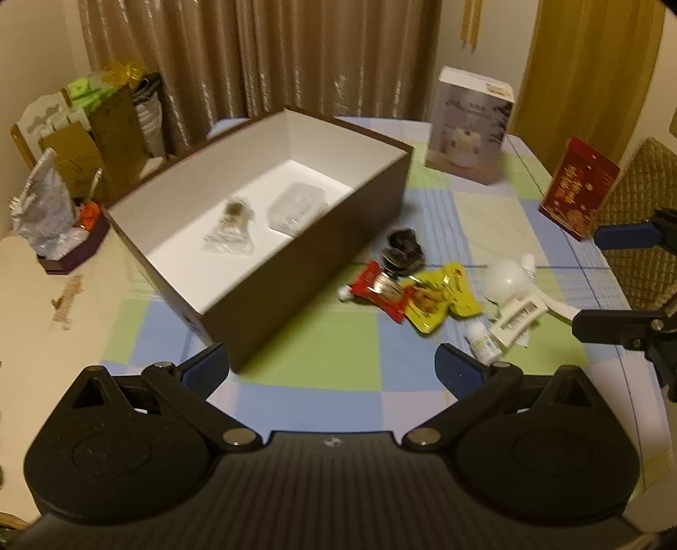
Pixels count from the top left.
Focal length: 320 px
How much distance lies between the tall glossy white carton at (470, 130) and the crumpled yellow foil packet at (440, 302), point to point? 0.313 meters
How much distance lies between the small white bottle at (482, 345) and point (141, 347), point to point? 0.402 meters
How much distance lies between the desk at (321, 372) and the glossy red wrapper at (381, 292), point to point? 0.113 meters
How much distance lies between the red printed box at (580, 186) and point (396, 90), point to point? 1.267 meters
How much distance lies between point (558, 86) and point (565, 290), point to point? 0.537 meters
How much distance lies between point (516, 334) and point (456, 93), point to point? 0.377 meters
